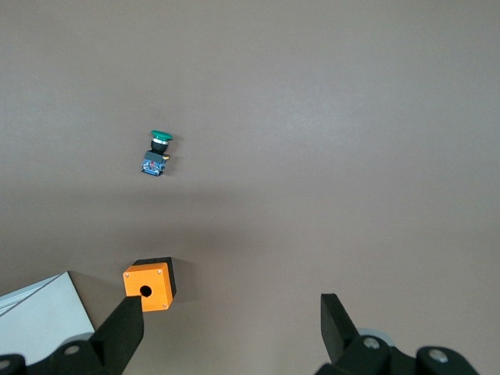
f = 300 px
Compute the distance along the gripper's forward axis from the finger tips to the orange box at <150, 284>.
about 36.2 cm

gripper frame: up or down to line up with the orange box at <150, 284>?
down

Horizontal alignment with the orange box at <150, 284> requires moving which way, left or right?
left

